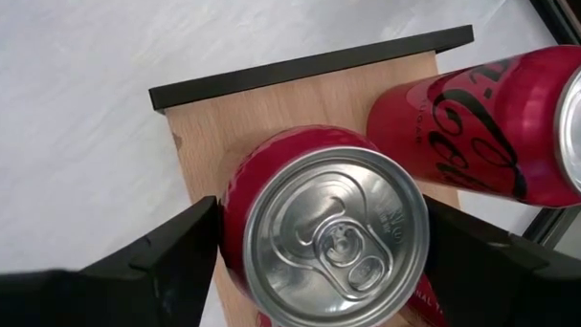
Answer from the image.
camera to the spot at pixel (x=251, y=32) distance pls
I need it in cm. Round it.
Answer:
It's 33 centimetres away.
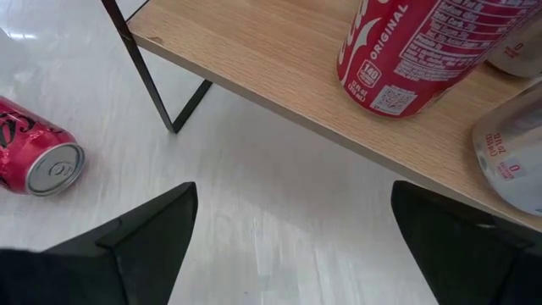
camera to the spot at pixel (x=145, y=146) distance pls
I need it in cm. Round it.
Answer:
It's 30 centimetres away.
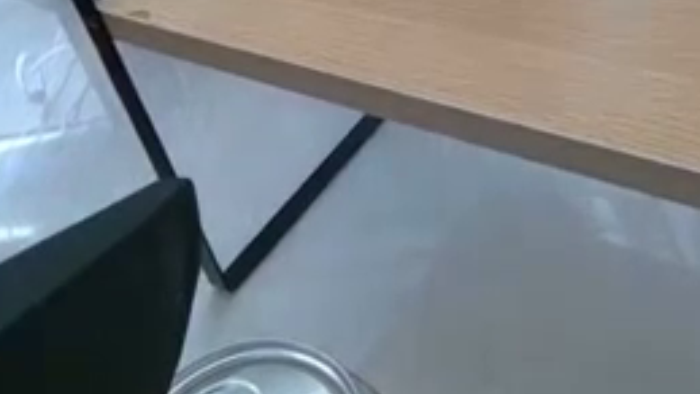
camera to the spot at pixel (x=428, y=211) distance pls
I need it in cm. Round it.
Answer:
It's 40 centimetres away.
